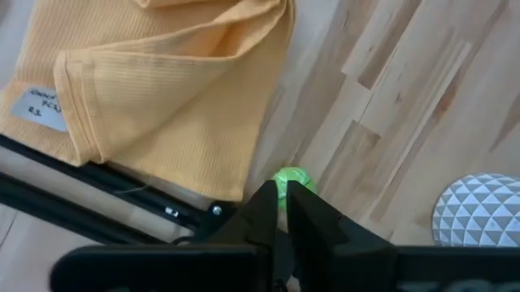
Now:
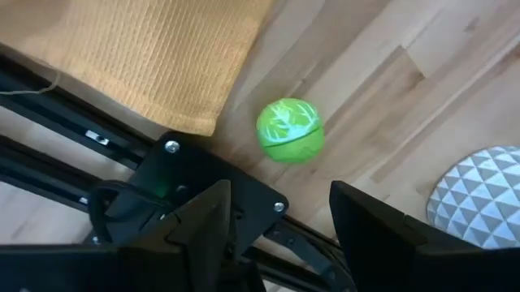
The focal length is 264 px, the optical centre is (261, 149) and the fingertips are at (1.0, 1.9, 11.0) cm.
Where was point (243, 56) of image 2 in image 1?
[253, 147]
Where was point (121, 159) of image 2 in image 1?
[186, 224]
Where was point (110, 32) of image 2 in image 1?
[178, 149]
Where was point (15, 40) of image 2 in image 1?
[131, 163]
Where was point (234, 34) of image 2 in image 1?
[245, 136]
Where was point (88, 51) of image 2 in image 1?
[166, 161]
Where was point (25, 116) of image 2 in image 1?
[132, 203]
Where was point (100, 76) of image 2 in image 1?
[173, 174]
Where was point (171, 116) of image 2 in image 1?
[215, 191]
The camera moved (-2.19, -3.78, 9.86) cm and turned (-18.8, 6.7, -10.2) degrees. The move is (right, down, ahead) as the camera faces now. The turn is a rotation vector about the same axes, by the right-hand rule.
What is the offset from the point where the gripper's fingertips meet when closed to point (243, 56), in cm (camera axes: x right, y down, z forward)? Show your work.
Same point in image 1: (253, 147)
Lens distortion: small
Without the rotation = (253, 147) rotated by (18.8, -6.7, 10.2) degrees = (229, 52)
Shift in x = 229 - 243 = -14 px
Pixels from centre = 229 - 261 = -32 px
Depth = (focal length × move right - pixels from centre × move ahead) / shift = (264 × (-2.19) - (-32) × 9.86) / (-14) = (-578.16 - (-315.52)) / (-14) = -262.64 / (-14) = 18.8 cm
Right of the camera = (x - centre x) × depth / focal length = (243 - 261) × 18.8 / 264 = -1.3 cm
Down from the camera = (y - centre y) × depth / focal length = (56 - 149) × 18.8 / 264 = -6.6 cm
Offset = (right, down, depth) - fingertips = (-1.3, -6.6, 18.8) - (1.0, 1.9, 11.0) = (-2.3, -8.5, 7.8) cm
Is that point where the fingertips would close? no
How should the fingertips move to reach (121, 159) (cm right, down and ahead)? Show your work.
Same point in image 1: (186, 224)
Lens distortion: small
Without the rotation = (186, 224) rotated by (18.8, -6.7, 10.2) degrees = (149, 120)
Shift in y = 120 - 159 = -39 px
Pixels from centre = 120 - 149 = -29 px
Depth = (focal length × move down - pixels from centre × move ahead) / shift = (264 × (-3.78) - (-29) × 9.86) / (-39) = (-997.92 - (-285.94)) / (-39) = -711.98 / (-39) = 18.3 cm
Right of the camera = (x - centre x) × depth / focal length = (121 - 261) × 18.3 / 264 = -9.7 cm
Down from the camera = (y - centre y) × depth / focal length = (159 - 149) × 18.3 / 264 = 0.7 cm
Offset = (right, down, depth) - fingertips = (-9.7, 0.7, 18.3) - (1.0, 1.9, 11.0) = (-10.7, -1.2, 7.3) cm
Is that point where the fingertips would close? no
